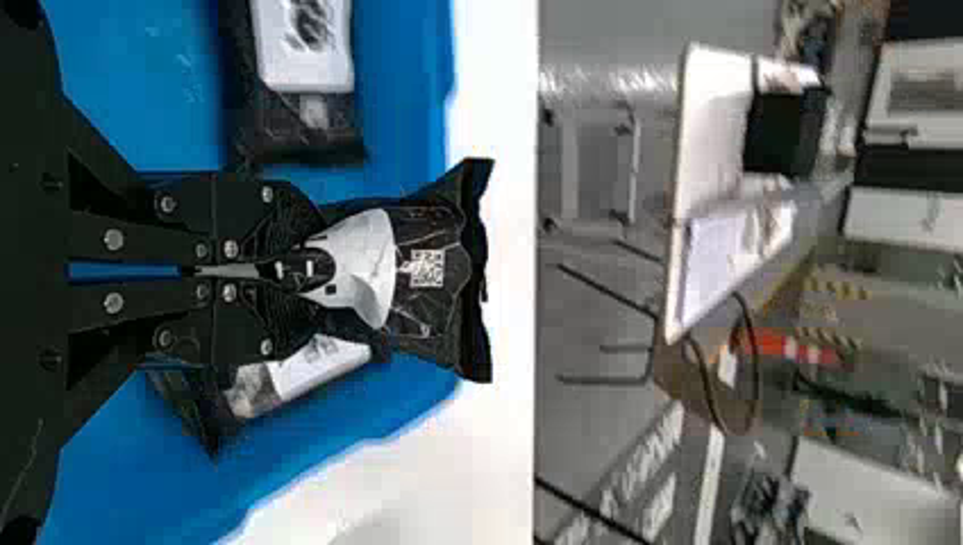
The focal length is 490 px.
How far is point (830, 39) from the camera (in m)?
4.67
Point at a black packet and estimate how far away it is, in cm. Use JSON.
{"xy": [291, 119], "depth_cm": 26.8}
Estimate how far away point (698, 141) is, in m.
0.99
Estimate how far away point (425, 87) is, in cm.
28.7
